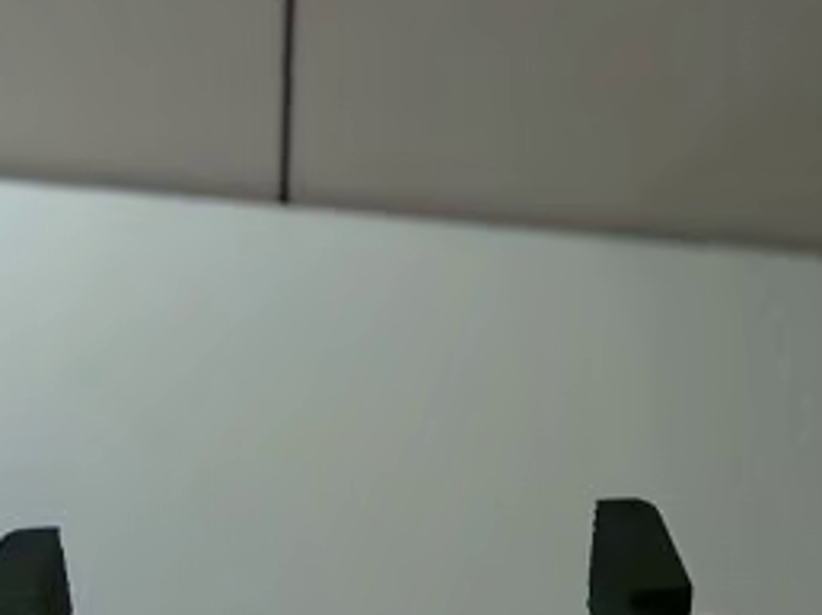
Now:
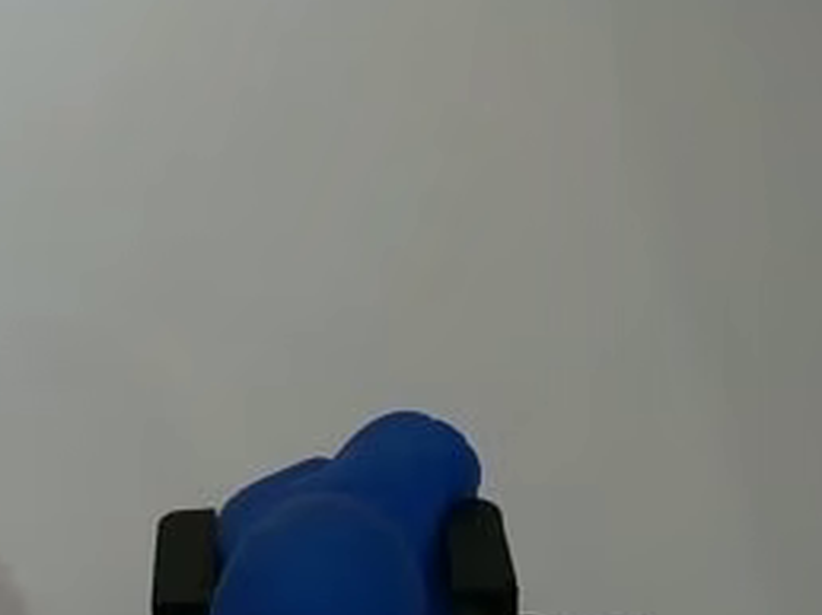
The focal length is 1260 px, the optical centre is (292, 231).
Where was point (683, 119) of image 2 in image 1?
[712, 475]
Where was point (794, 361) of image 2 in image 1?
out of view
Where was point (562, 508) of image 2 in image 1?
out of view
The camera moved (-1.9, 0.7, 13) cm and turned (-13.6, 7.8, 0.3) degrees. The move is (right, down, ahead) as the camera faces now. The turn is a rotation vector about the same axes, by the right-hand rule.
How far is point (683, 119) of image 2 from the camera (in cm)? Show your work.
Same point in image 1: (712, 475)
Lens distortion: small
Corrected for the turn = (712, 475) rotated by (13.6, -7.8, -0.3) degrees = (523, 168)
Shift in x = 523 - 683 = -160 px
Pixels from centre = 523 - 292 = 231 px
Depth = (focal length * move right - pixels from centre * move ahead) / shift = (1260 * (-1.9) - 231 * 13) / (-160) = (-2394 - 3003) / (-160) = -5397 / (-160) = 33.7 cm
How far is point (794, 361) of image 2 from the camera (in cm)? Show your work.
Same point in image 1: out of view, so can't triangulate
Depth ≈ 28.2 cm
